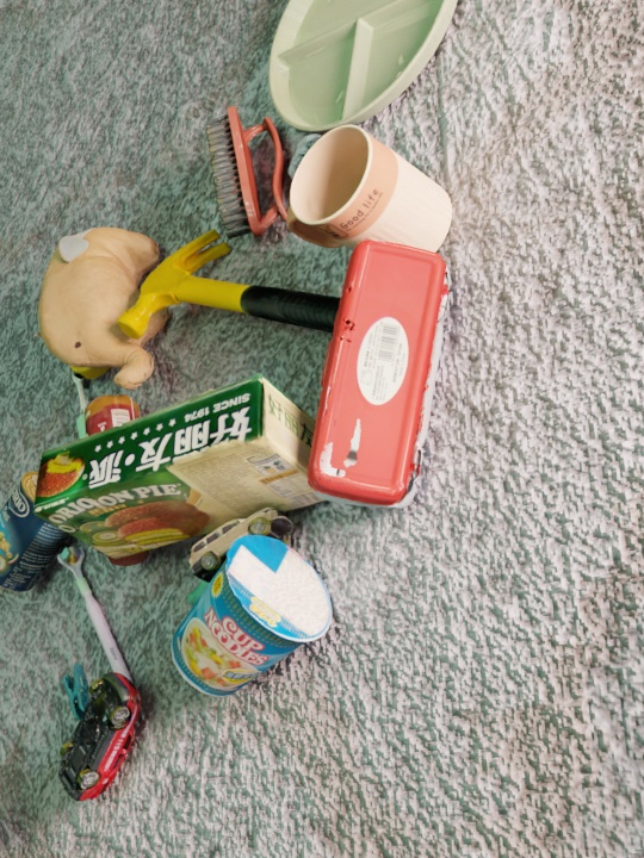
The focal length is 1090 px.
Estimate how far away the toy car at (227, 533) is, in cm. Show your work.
Edge pixels: (190, 567), (287, 516)
Real size: about 9.0 cm
Size in pixels = sqrt((287 - 190)^2 + (567 - 516)^2) = 110 px
Depth = focal length * real size / size in pixels = 1090 * 9.0 / 110 = 89.2 cm
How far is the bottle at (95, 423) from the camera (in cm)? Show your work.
Edge pixels: (110, 395), (120, 565)
Real size: about 16.8 cm
Size in pixels = sqrt((120 - 110)^2 + (565 - 395)^2) = 170 px
Depth = focal length * real size / size in pixels = 1090 * 16.8 / 170 = 107.7 cm
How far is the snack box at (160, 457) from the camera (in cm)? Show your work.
Edge pixels: (35, 512), (313, 433)
Real size: about 24.2 cm
Size in pixels = sqrt((313 - 35)^2 + (512 - 433)^2) = 289 px
Depth = focal length * real size / size in pixels = 1090 * 24.2 / 289 = 91.3 cm
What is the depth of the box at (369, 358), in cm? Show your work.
Edge pixels: (405, 246), (354, 503)
Real size: about 20.2 cm
Size in pixels = sqrt((405 - 354)^2 + (503 - 246)^2) = 262 px
Depth = focal length * real size / size in pixels = 1090 * 20.2 / 262 = 84.0 cm
